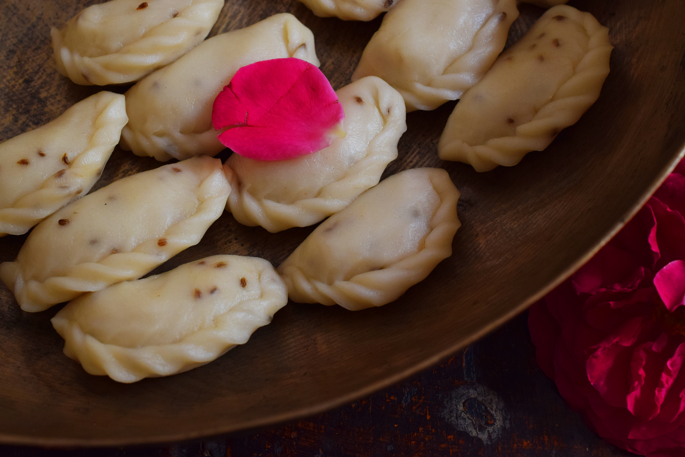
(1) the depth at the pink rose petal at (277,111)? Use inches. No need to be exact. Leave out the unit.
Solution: 11
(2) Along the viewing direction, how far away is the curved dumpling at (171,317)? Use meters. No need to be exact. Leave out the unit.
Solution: 0.25
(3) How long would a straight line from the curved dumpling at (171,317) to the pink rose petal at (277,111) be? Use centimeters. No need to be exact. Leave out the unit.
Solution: 8
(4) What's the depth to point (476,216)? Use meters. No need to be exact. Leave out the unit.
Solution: 0.27
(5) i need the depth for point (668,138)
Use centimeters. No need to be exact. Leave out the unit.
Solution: 24
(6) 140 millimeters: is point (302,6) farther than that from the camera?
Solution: yes
